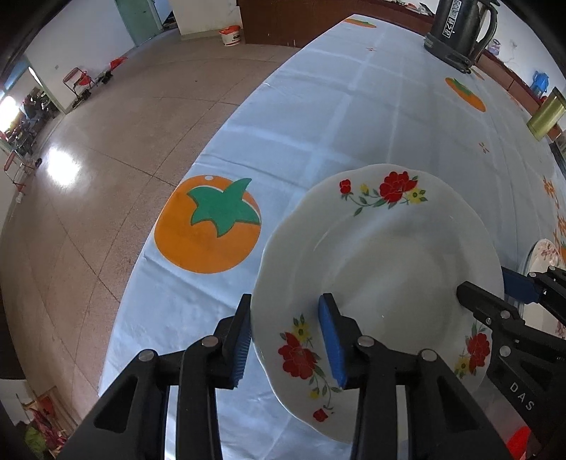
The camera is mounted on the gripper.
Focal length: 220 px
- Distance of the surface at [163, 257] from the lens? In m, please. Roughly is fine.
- Roughly 0.15 meters.
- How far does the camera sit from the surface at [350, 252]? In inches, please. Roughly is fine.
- Roughly 5 inches.
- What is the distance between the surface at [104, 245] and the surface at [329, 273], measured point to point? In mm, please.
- Roughly 1577 millimeters.
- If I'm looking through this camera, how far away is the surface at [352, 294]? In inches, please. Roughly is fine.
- Roughly 5 inches.
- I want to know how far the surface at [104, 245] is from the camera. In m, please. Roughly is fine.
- Roughly 1.09 meters.
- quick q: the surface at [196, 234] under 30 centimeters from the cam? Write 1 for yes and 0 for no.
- 1
